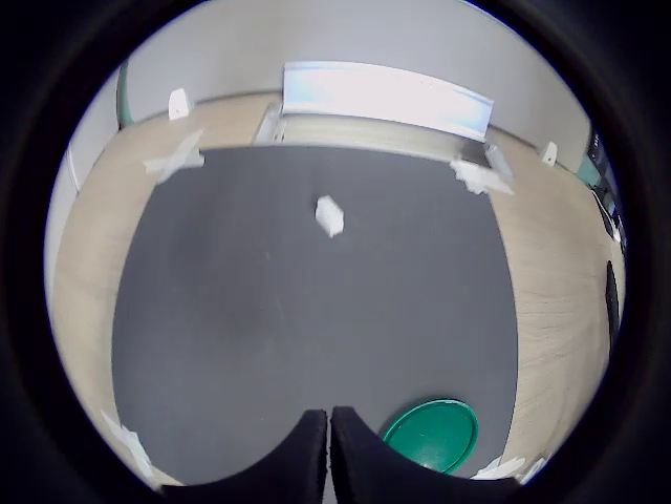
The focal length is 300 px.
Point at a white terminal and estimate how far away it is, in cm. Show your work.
Pixel: (329, 216)
Endpoints: (317, 200), (342, 231)
Apparent size = sqrt((342 - 317)^2 + (231 - 200)^2) = 40 px
True size ≈ 3.3 cm
Depth = focal length * true size / apparent size = 300 * 3.3 / 40 = 24.8 cm
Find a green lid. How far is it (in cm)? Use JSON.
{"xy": [432, 433], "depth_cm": 17.5}
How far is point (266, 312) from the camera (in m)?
0.214
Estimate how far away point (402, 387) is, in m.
0.195
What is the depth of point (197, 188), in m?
0.269
